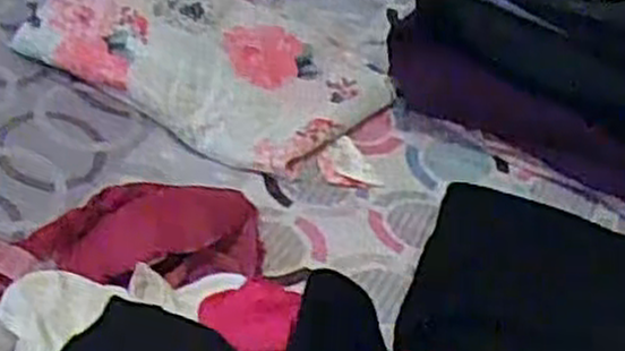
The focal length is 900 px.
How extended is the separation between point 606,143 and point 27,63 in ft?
1.921

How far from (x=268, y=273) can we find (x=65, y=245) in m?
0.177

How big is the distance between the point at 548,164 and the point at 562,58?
11.1 cm

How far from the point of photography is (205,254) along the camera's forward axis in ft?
2.406

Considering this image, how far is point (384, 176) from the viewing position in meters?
0.898

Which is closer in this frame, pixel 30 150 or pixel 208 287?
pixel 208 287

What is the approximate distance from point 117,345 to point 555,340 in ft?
1.172

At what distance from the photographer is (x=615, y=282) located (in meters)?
0.800

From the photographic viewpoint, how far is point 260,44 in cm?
93.5

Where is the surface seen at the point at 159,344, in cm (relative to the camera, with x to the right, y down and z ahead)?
(-10.5, 11.6, 61.1)

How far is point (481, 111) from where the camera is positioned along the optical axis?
905mm

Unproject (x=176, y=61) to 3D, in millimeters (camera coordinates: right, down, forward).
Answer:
(-139, -116, 915)

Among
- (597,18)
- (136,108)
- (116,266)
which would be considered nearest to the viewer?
(116,266)

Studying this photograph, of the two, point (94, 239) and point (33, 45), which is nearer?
point (94, 239)

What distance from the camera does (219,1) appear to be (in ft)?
3.242

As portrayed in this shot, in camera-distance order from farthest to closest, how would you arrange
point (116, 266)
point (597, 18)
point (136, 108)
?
point (136, 108)
point (597, 18)
point (116, 266)

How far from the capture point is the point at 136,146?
0.878 m

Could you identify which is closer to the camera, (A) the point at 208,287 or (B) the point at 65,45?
(A) the point at 208,287

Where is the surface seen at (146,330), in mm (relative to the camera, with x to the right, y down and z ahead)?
(-113, 105, 607)

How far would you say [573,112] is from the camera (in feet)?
2.864

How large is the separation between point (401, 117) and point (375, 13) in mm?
192

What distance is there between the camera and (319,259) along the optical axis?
808mm

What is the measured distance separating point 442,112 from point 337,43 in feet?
0.490
